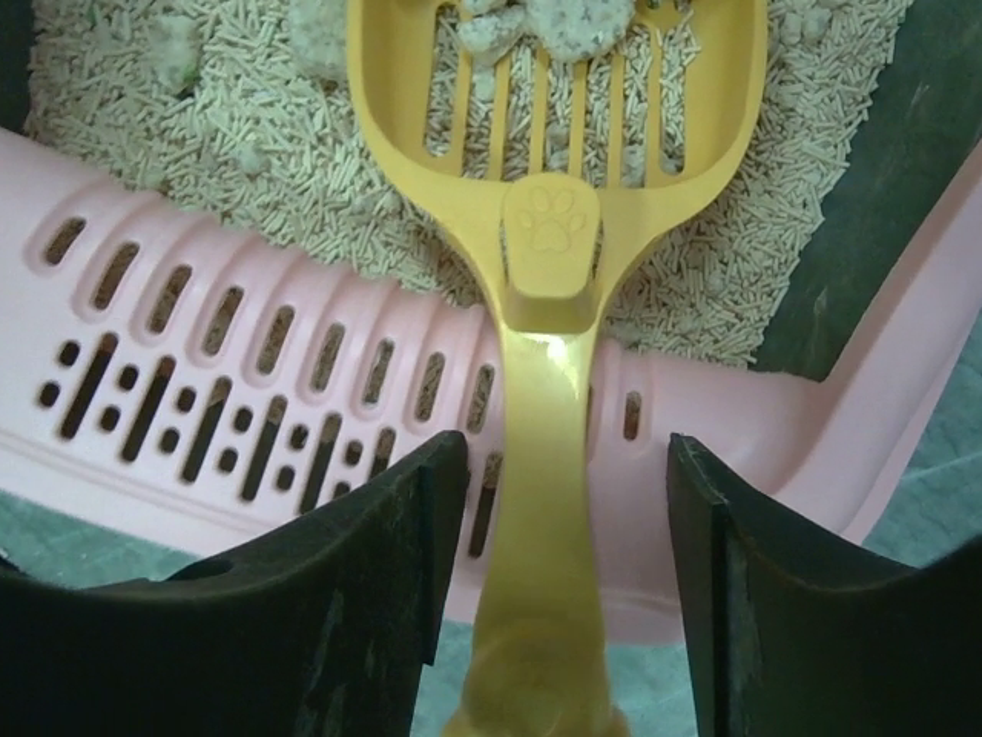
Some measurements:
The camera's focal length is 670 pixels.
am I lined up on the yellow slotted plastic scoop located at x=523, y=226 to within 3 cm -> no
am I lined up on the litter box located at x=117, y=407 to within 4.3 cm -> no
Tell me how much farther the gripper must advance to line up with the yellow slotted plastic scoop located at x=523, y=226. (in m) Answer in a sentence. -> The yellow slotted plastic scoop located at x=523, y=226 lies ahead of the gripper tips, along the gripper axis, by 0.026 m.
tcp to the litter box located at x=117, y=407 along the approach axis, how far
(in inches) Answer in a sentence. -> The axial distance from the jaws to the litter box located at x=117, y=407 is 0.2 in.
